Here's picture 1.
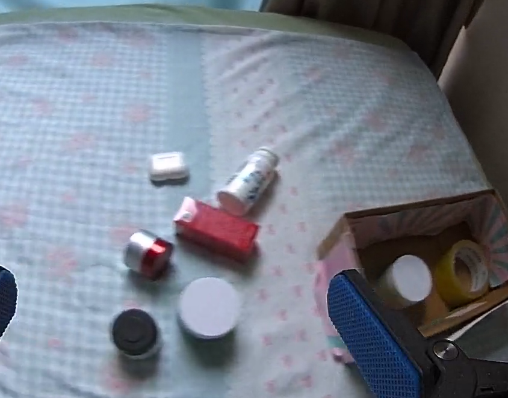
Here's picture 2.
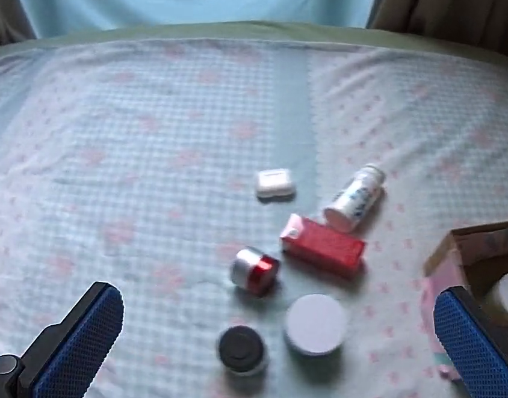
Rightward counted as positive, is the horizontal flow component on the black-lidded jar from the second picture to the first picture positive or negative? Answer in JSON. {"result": "negative"}
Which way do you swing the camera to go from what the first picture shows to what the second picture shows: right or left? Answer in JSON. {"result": "left"}
